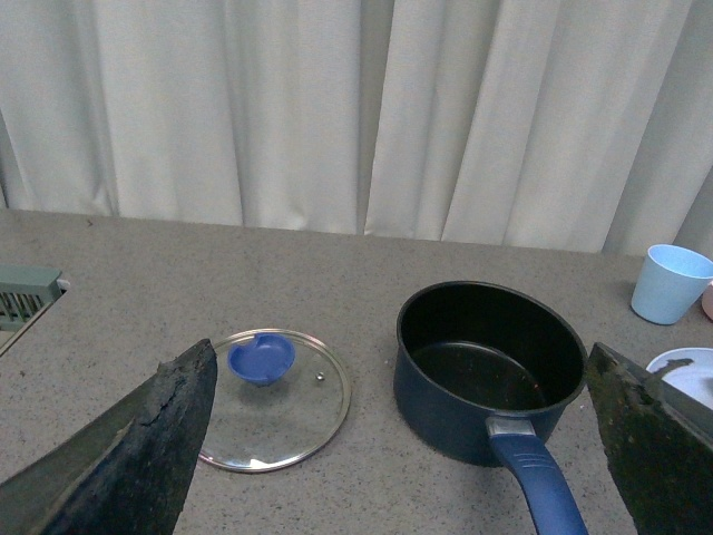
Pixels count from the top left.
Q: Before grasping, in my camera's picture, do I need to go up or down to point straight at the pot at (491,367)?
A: Down
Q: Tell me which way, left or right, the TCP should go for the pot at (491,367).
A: Right
